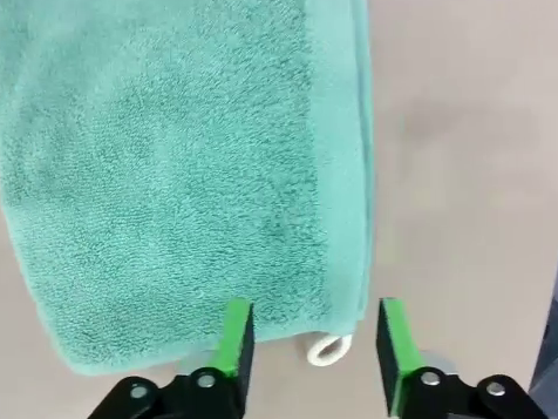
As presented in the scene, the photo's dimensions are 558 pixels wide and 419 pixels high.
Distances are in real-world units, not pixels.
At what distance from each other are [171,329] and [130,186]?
0.077 m

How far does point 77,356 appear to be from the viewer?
0.697 feet

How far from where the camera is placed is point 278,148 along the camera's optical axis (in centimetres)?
19.1

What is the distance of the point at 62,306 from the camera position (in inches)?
8.07

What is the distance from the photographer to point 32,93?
17.3 cm

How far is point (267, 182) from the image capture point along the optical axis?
0.640 ft

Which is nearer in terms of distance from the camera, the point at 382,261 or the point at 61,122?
the point at 61,122

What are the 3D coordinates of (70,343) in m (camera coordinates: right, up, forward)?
(-0.117, -0.074, 0.210)

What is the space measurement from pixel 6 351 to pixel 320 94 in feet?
0.765

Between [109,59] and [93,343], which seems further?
[93,343]

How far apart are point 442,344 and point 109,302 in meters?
0.193

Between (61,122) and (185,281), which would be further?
(185,281)

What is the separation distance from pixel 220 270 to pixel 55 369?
12.5cm

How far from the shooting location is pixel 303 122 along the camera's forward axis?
0.188 metres

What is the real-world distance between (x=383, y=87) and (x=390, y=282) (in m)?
0.101

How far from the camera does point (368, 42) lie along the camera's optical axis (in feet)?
0.593

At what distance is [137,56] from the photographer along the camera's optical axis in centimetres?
17.4

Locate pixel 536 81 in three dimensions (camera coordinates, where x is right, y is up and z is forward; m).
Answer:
(0.137, 0.070, 0.192)

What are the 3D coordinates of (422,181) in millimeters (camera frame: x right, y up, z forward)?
(71, 14, 203)

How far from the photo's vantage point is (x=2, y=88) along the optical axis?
0.170 metres
